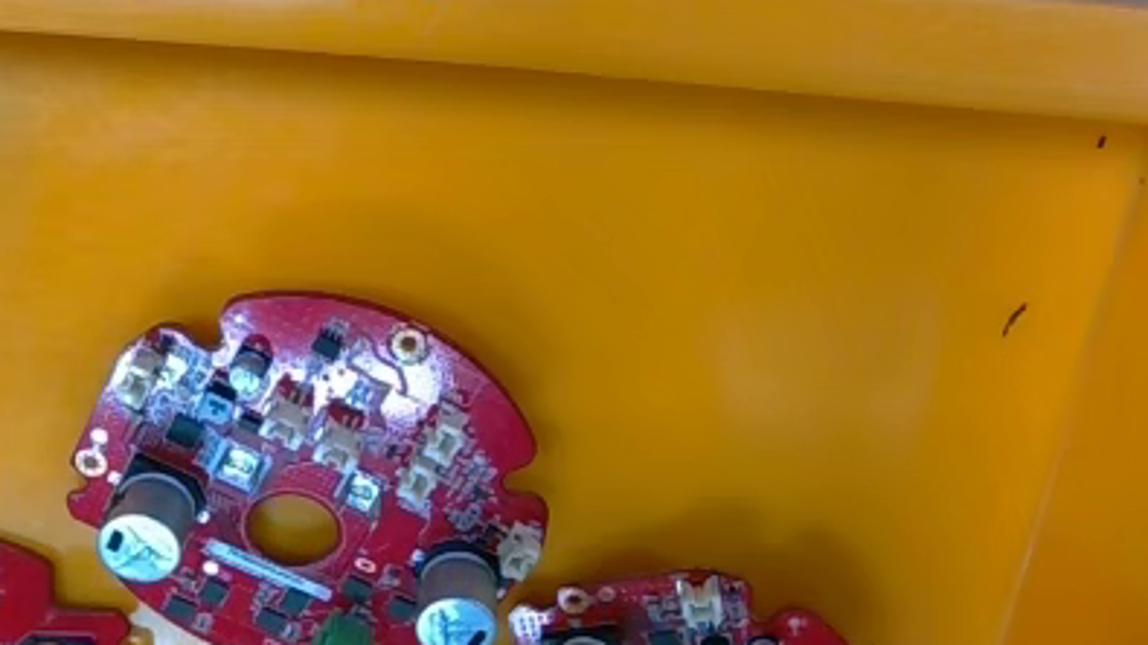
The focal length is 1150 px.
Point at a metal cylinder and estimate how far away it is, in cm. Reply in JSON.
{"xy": [149, 527], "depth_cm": 21.4}
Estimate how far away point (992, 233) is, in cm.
22.6
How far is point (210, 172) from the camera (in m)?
0.214
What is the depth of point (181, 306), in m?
0.223
